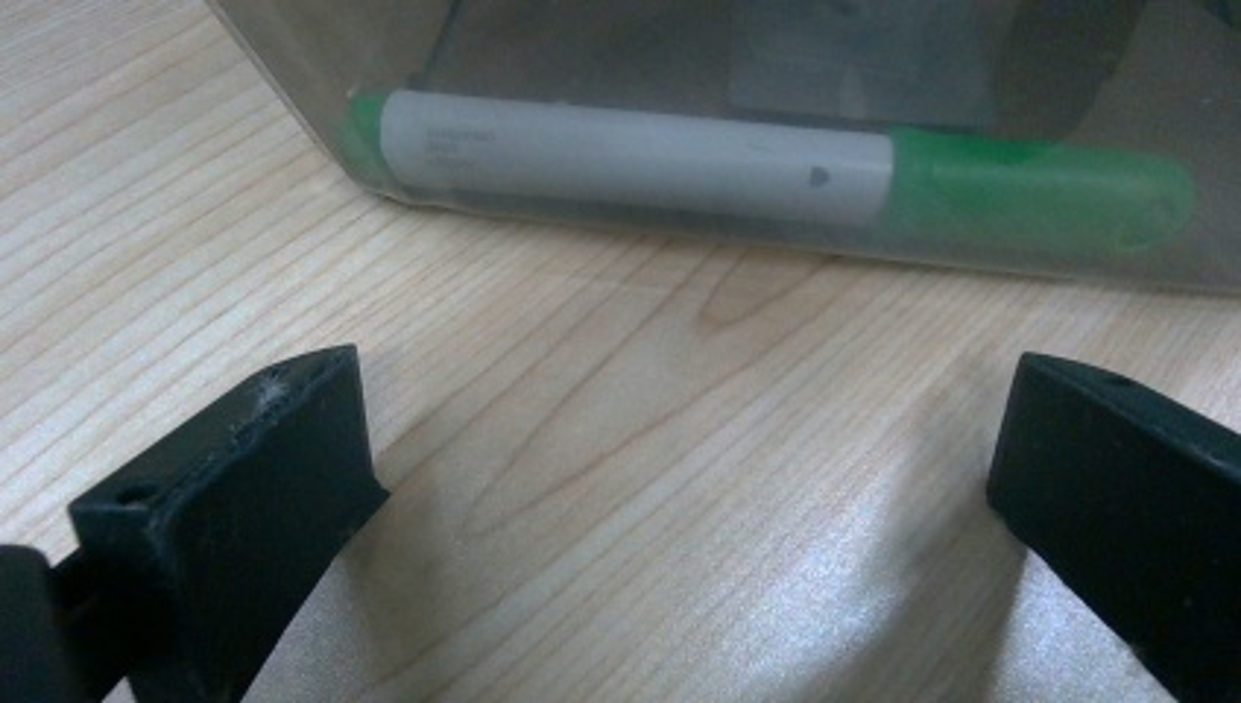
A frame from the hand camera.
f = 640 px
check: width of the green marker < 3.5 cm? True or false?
True

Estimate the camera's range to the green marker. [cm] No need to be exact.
10

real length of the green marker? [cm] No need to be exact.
13

